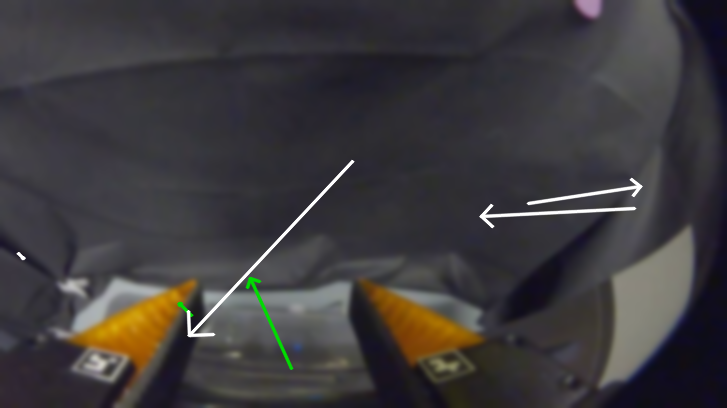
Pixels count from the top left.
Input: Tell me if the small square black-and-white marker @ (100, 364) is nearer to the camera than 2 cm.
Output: No
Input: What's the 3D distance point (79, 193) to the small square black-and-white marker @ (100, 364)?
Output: Approx. 64.0 cm
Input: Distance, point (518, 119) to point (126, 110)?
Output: Approx. 61.4 cm
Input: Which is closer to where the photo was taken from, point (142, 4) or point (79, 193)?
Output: Point (142, 4)
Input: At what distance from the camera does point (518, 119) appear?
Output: Approx. 46.5 cm
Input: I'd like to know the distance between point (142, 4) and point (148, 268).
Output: Approx. 98.3 cm
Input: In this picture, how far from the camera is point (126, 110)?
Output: Approx. 28.4 cm
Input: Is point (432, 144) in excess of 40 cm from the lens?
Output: Yes
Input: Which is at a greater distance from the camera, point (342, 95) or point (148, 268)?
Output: Point (148, 268)
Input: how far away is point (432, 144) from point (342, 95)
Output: Approx. 19.9 cm
